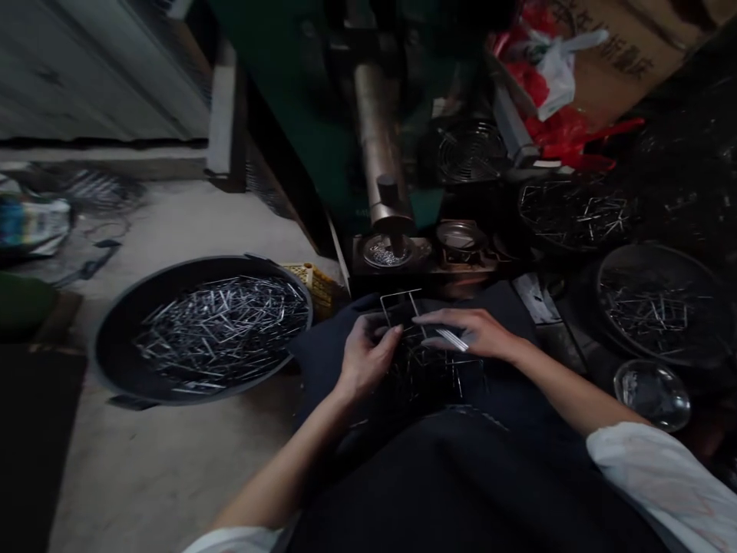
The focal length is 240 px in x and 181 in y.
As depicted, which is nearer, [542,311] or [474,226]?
[542,311]

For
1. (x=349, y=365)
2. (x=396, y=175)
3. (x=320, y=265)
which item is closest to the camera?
(x=396, y=175)

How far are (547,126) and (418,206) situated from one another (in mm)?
457

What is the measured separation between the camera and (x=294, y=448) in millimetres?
298

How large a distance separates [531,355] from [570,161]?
2.467 feet

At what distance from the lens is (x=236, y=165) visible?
348 millimetres

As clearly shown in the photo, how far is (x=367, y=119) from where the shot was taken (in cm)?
27.1

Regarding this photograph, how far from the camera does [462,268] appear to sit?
2.603ft

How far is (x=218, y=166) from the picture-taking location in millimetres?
334

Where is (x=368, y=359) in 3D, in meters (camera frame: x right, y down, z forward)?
(0.002, 0.135, 0.307)

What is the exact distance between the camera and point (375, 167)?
242mm

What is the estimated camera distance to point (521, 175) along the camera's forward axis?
2.227 ft

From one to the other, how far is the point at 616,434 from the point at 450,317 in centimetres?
25.5

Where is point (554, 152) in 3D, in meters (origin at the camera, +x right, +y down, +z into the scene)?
(0.520, -0.471, 0.573)

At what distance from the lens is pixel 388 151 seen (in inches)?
10.05

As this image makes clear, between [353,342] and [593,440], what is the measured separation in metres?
0.34

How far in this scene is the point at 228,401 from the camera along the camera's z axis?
0.96m

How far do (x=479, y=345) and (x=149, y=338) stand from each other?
866mm

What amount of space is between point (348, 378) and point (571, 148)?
0.92m

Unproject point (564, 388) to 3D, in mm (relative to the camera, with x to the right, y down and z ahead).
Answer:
(242, 189, 250)

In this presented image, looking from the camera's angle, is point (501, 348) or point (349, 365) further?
point (349, 365)

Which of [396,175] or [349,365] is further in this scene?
[349,365]

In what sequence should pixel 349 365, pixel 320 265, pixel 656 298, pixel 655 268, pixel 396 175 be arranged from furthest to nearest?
1. pixel 320 265
2. pixel 655 268
3. pixel 656 298
4. pixel 349 365
5. pixel 396 175
